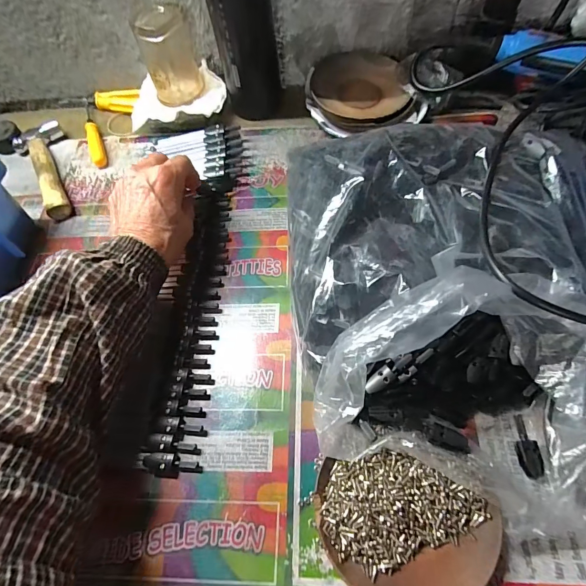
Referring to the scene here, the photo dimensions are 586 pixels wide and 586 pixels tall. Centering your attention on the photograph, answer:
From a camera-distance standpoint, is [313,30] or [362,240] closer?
[362,240]

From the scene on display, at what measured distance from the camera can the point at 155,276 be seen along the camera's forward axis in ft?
0.924

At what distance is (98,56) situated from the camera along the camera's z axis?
1.529ft

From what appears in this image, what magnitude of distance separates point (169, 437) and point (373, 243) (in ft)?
0.702

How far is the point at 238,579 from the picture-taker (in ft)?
0.713

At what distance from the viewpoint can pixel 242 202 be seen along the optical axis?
15.47 inches

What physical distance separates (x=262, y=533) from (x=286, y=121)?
0.439m

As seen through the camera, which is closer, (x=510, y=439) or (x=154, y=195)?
(x=510, y=439)

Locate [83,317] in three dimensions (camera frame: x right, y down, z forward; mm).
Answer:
(-141, 18, 238)

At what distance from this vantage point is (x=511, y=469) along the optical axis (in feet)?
0.786

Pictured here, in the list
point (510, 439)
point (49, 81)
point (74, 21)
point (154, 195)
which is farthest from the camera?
point (49, 81)

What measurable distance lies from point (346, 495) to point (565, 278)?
0.211 metres

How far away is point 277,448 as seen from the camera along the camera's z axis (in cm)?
26.1

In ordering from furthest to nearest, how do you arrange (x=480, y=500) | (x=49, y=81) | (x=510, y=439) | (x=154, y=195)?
(x=49, y=81) > (x=154, y=195) > (x=510, y=439) > (x=480, y=500)

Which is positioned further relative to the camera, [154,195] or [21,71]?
[21,71]

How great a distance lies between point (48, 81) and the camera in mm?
491

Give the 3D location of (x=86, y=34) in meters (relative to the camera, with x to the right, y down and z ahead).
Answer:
(-0.244, -0.302, 0.448)

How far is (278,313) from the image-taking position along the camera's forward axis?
1.053 feet

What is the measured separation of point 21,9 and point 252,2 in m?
0.271

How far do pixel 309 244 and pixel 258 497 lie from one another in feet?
0.646

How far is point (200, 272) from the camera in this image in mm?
343

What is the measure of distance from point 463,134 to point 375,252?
0.439 ft

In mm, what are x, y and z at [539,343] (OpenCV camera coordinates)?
(177, 37, 250)
